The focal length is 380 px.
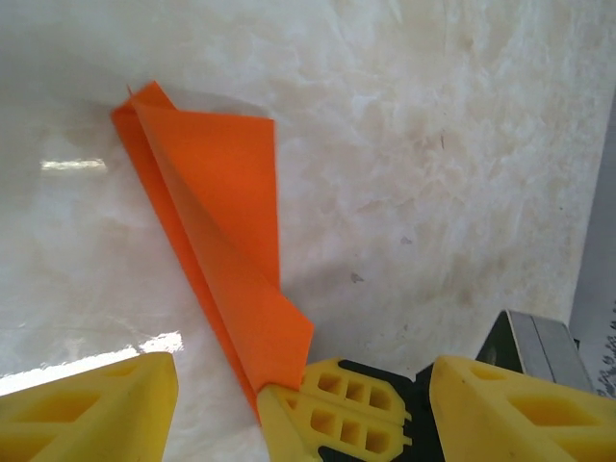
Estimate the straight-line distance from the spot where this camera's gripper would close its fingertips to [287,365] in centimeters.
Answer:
6.4

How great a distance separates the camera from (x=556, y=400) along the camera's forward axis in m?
0.07

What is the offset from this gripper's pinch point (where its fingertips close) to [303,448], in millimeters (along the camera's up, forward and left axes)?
(-46, 48, 0)

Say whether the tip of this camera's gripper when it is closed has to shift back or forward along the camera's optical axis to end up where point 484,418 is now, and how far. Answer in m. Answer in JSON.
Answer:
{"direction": "back", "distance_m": 0.026}

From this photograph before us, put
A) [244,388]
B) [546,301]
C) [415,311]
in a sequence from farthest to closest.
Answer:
1. [546,301]
2. [415,311]
3. [244,388]

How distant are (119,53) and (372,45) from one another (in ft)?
0.46

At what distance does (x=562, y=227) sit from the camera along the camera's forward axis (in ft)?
1.55

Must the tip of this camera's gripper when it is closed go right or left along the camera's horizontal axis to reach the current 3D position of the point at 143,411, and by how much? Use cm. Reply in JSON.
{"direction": "left", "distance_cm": 3.3}

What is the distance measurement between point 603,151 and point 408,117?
0.45 meters

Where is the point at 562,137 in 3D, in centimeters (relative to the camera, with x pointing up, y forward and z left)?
(10.9, 41.9, -29.2)

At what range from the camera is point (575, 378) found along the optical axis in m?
0.12

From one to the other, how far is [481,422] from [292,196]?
0.488 feet

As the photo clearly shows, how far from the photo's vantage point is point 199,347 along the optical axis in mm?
184

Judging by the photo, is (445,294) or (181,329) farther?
(445,294)

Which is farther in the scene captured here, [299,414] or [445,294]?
[445,294]

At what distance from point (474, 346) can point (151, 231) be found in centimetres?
34.1

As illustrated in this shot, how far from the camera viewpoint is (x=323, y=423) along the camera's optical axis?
0.511 feet

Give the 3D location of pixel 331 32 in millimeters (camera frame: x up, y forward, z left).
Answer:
(106, 197, -16)

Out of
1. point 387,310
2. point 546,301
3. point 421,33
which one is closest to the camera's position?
point 421,33

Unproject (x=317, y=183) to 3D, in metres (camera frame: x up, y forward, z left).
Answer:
(0.028, 0.211, -0.009)

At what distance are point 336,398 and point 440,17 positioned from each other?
245mm

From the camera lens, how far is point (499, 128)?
327 millimetres

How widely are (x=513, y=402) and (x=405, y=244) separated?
0.21 m

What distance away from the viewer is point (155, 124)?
140mm

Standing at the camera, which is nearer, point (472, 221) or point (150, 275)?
point (150, 275)

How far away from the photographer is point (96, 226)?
0.15 m

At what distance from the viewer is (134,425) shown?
0.07 metres
